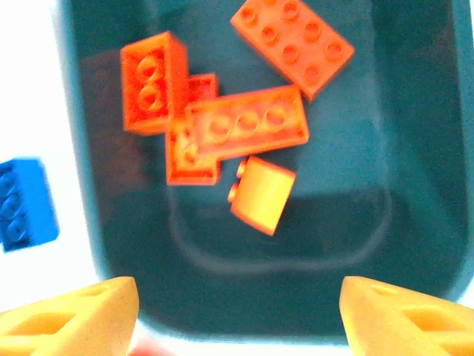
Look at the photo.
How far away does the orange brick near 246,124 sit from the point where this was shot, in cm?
16.3

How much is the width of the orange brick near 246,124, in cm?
3.3

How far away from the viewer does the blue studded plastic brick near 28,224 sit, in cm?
19.9

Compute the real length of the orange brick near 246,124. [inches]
2.5

